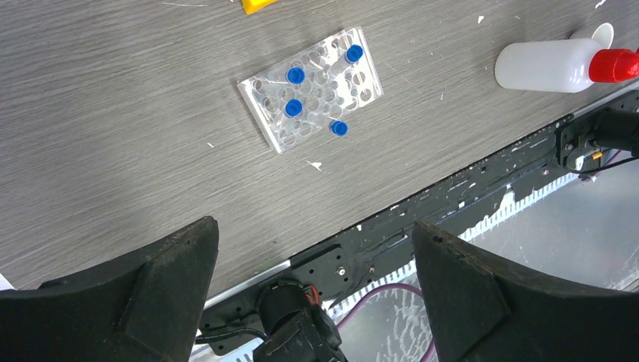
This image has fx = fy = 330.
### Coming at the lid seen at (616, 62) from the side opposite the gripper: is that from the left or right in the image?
right

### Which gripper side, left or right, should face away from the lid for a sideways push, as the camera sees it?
left

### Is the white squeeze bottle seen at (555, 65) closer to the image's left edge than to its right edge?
no

